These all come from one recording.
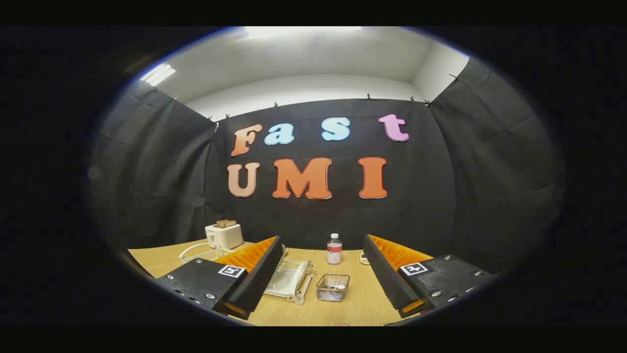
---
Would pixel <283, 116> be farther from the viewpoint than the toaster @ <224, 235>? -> yes
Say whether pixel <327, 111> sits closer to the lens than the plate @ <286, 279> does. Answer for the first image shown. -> no
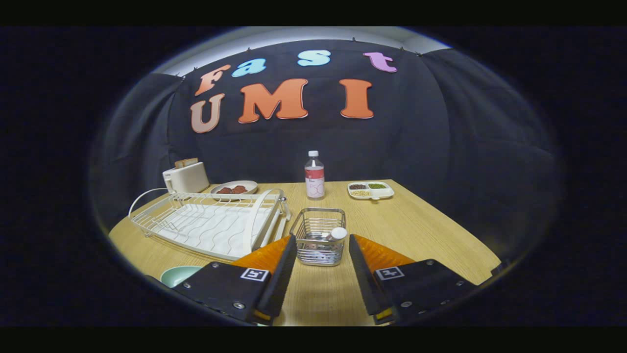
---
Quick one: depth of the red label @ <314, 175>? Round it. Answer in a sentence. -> From the lens, the red label @ <314, 175> is about 0.50 m away.
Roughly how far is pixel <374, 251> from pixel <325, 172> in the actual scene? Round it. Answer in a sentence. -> The straight-line distance between pixel <374, 251> and pixel <325, 172> is 0.63 m.
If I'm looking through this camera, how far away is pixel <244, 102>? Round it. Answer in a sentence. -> The distance from the camera to pixel <244, 102> comes out to 0.62 m.
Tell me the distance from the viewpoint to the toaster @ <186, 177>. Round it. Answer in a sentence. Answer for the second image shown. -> The picture puts the toaster @ <186, 177> at a depth of 0.48 m.
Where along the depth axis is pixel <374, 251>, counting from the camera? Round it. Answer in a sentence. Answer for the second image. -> The depth of pixel <374, 251> is 0.11 m.
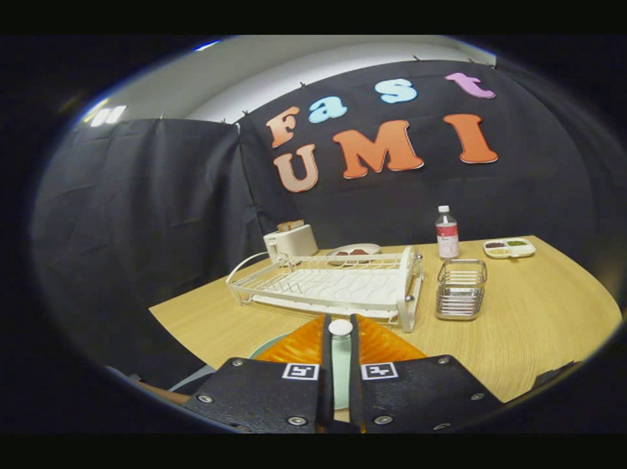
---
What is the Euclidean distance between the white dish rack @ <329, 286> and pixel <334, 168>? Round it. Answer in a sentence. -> The straight-line distance between the white dish rack @ <329, 286> and pixel <334, 168> is 0.62 m.
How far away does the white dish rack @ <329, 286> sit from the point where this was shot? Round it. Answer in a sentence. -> The white dish rack @ <329, 286> lies at roughly 0.52 m from the camera.
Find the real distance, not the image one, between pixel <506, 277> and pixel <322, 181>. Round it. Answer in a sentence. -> The direct distance between pixel <506, 277> and pixel <322, 181> works out to 0.83 m.
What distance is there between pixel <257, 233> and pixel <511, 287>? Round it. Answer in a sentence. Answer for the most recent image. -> The Euclidean distance from pixel <257, 233> to pixel <511, 287> measures 1.19 m.
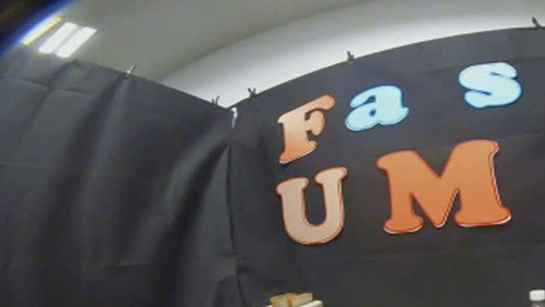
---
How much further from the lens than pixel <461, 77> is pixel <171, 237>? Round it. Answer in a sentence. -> From the camera, pixel <171, 237> is more distant than pixel <461, 77> by 0.29 m.
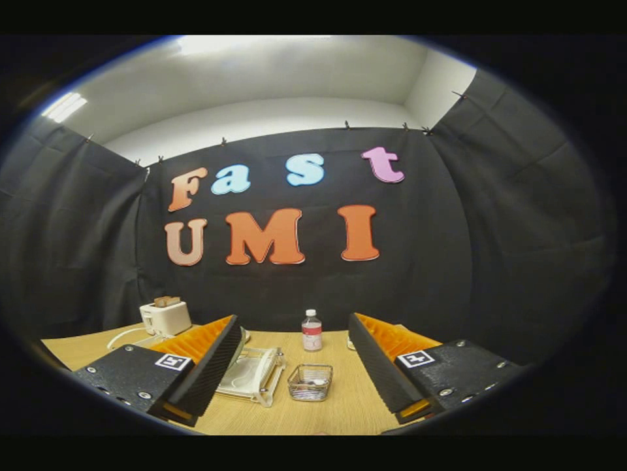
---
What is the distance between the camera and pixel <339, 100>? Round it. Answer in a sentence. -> The z-distance from the camera to pixel <339, 100> is 1.48 m.
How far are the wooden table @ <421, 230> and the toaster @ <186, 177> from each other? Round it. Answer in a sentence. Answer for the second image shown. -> The wooden table @ <421, 230> and the toaster @ <186, 177> are 0.82 m apart.
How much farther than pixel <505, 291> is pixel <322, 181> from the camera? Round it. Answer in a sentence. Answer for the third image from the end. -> Taking pixel <505, 291> as the reference, pixel <322, 181> is farther away by 0.67 m.
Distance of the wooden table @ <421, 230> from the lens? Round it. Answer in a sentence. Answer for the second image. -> Along the camera's viewing axis, the wooden table @ <421, 230> is 0.32 m out.
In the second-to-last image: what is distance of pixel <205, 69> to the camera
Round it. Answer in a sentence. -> The picture puts pixel <205, 69> at a depth of 2.30 m.
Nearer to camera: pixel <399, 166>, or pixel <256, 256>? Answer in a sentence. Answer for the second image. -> Of pixel <399, 166> and pixel <256, 256>, the one in front from the camera's view is pixel <256, 256>.
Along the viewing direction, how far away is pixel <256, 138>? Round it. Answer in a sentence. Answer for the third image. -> Looking through the camera, pixel <256, 138> is about 1.13 m away.
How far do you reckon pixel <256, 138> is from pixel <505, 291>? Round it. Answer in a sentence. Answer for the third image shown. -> The actual distance between pixel <256, 138> and pixel <505, 291> is close to 1.37 m.
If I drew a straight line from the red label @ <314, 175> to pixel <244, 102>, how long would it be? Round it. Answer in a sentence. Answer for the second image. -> The distance of the red label @ <314, 175> from pixel <244, 102> is about 0.56 m.
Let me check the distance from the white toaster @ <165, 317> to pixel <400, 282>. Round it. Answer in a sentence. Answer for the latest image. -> Measured in 3D, the distance from the white toaster @ <165, 317> to pixel <400, 282> is 0.92 m.
